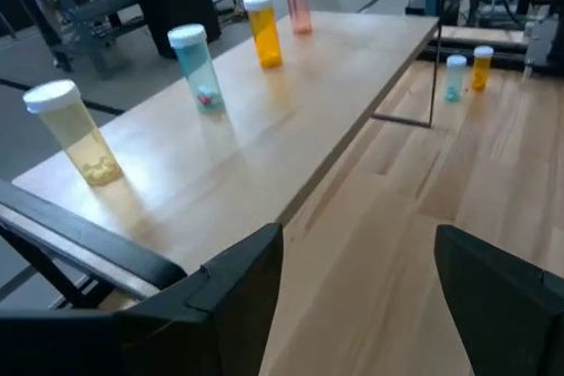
1. Relative to the gripper, how far over to the left or right is the yellow bottle at (x=72, y=132)?
Left by 166 mm.
2. In gripper-forward terms, how far away is the teal bottle at (x=194, y=68) from the tips?
189 mm.
3. What forward advance puts the fingertips level with the orange bottle at (x=263, y=31)?
260 mm.
4. Break down the path from the hand to the pink bottle at (x=298, y=3) into its three gripper-frame parts.
Left by 51 mm, then up by 103 mm, then forward by 346 mm.
5. Which direction, up or down in its own view, must the hand go to point right at the orange bottle at (x=263, y=31)?
Up.
6. The orange bottle at (x=263, y=31) on the left side of the tool? (yes/no)
Yes.
7. Is the teal bottle at (x=194, y=68) to the gripper's left or to its right?
Left.
